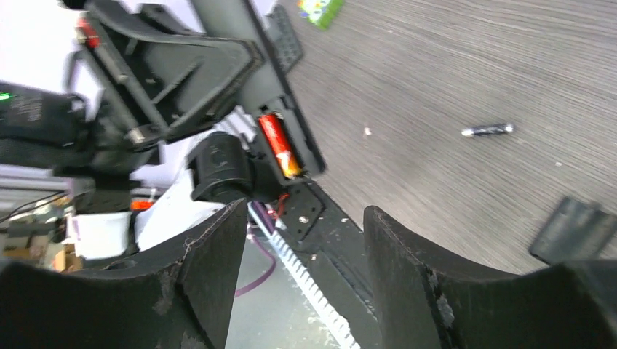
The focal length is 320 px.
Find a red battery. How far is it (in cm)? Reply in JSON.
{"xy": [279, 144], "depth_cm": 20.3}
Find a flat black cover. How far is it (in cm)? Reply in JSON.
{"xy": [572, 228], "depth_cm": 25.0}
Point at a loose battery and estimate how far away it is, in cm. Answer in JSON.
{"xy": [486, 130], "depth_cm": 29.6}
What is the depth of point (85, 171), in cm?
27.9
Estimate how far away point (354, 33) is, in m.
0.428
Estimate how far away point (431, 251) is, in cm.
8.8
